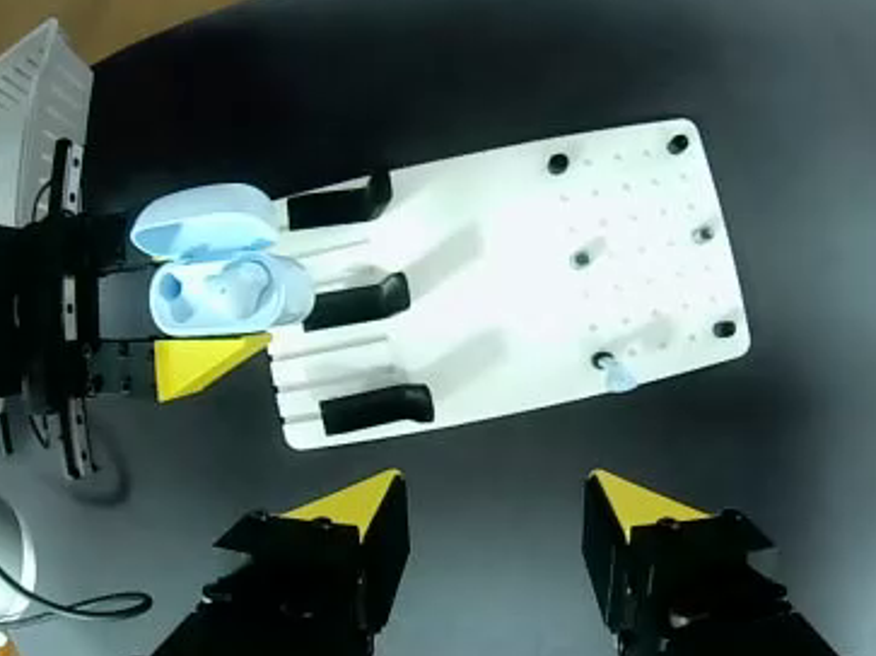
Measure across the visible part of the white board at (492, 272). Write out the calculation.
True size ≈ 15.7 cm
Endpoints: (468, 155), (522, 410)
Apparent size = sqrt((522 - 468)^2 + (410 - 155)^2) = 261 px
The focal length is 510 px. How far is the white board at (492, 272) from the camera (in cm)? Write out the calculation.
Depth = focal length * true size / apparent size = 510 * 15.7 / 261 = 30.7 cm
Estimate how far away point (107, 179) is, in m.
0.31
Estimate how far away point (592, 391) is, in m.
0.30
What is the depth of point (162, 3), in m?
1.12
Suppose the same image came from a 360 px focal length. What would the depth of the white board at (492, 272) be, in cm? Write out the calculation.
Depth = focal length * true size / apparent size = 360 * 15.7 / 261 = 21.7 cm
